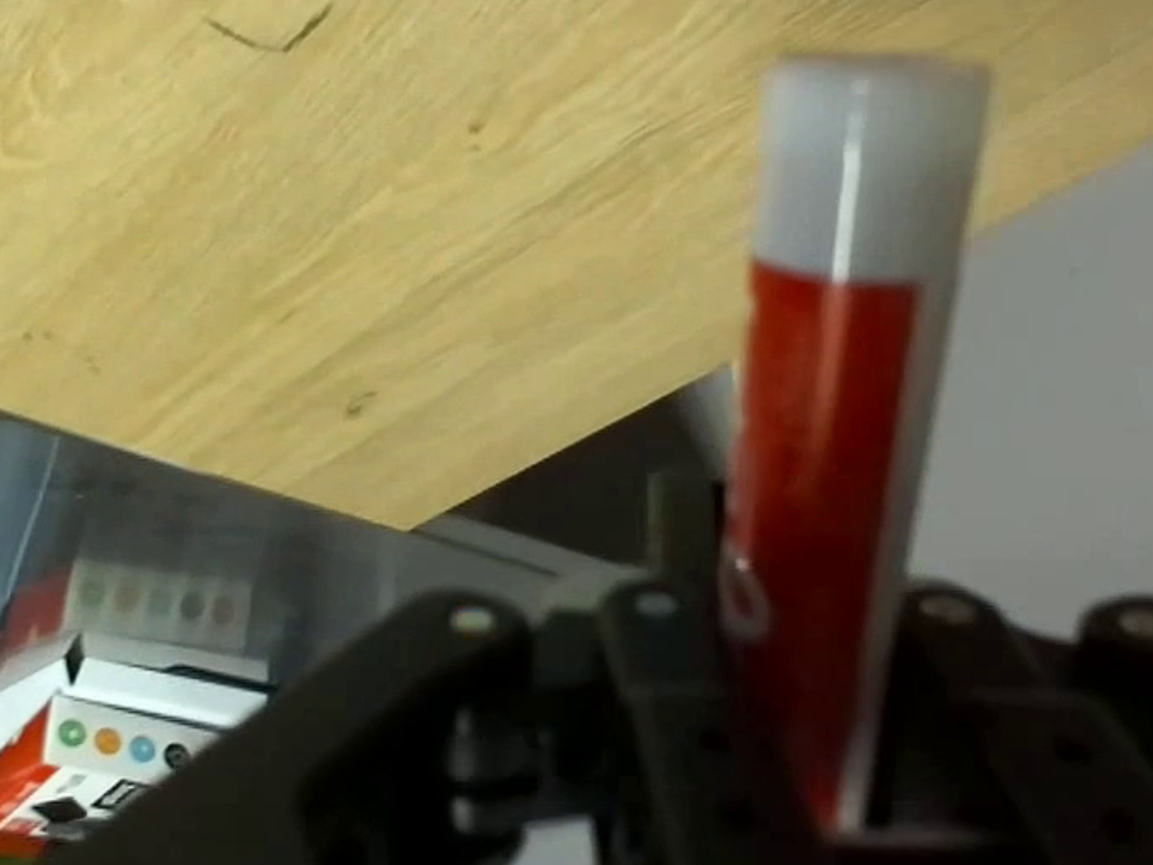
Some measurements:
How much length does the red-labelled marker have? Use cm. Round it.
Maybe 6 cm.

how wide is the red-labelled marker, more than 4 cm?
Nope.

